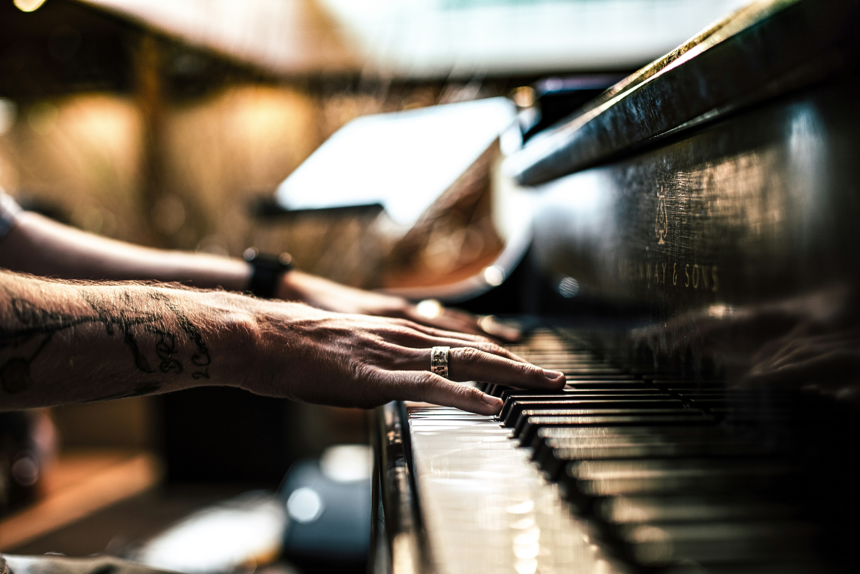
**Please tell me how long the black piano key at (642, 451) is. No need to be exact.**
approx. 9 centimeters

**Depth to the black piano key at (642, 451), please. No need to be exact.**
approx. 33 centimeters

